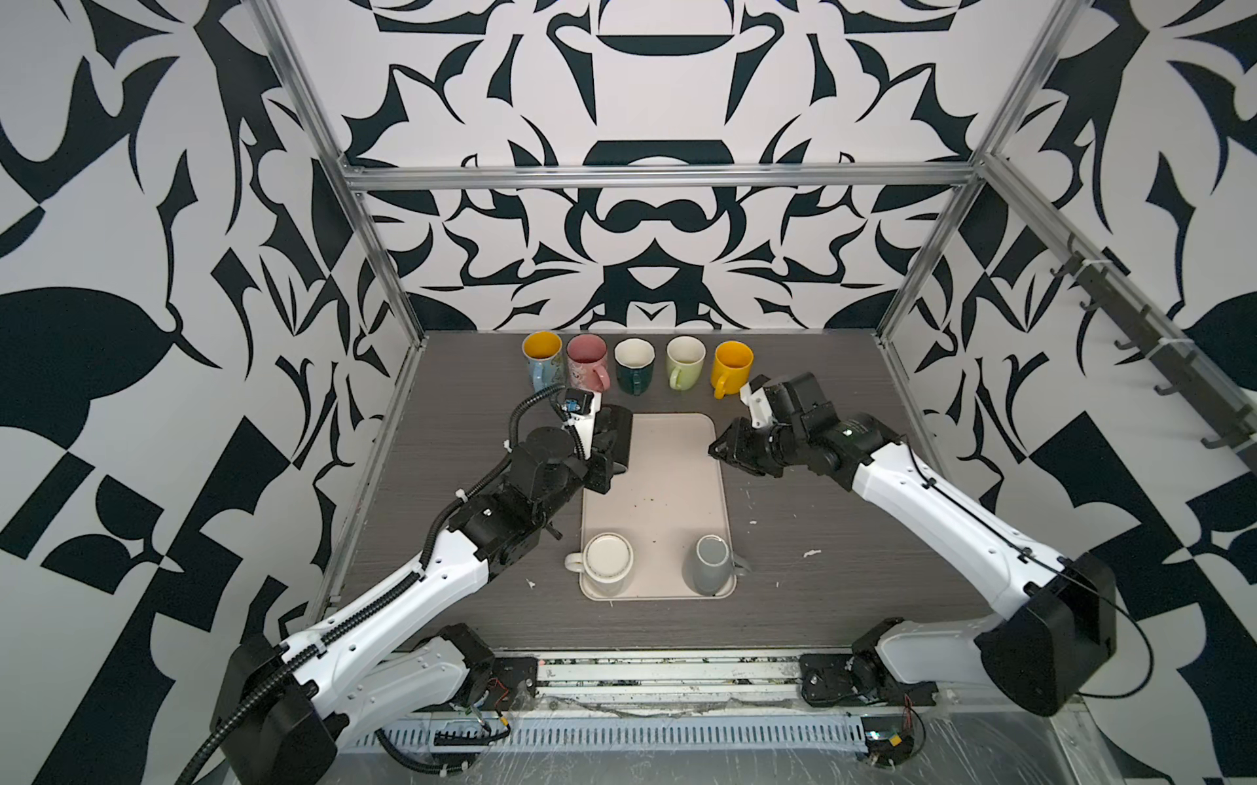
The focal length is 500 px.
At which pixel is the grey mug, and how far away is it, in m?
(715, 563), 0.776 m
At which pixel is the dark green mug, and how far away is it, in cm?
(634, 358), 108.9 cm
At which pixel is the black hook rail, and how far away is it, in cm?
(1187, 373), 55.8 cm
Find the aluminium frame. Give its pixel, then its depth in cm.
(361, 178), 95.3 cm
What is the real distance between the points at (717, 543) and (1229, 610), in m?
0.584
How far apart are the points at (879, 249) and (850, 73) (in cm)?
40.0
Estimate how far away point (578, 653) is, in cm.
79.5
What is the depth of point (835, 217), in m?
1.036
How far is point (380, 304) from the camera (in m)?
1.141
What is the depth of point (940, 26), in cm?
78.0
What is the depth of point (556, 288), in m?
1.181
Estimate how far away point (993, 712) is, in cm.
73.3
